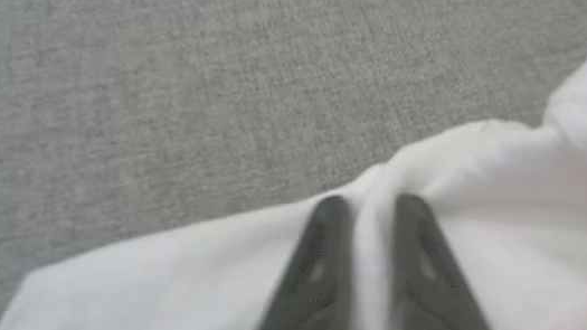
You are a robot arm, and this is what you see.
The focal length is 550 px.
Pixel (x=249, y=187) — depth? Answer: about 104 millimetres
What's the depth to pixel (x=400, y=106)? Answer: about 111 millimetres
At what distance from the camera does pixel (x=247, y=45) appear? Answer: about 120 millimetres
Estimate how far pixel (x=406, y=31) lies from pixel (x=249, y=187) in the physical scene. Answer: about 51 millimetres
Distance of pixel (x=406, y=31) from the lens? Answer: about 121 millimetres
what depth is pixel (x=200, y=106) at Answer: about 113 millimetres
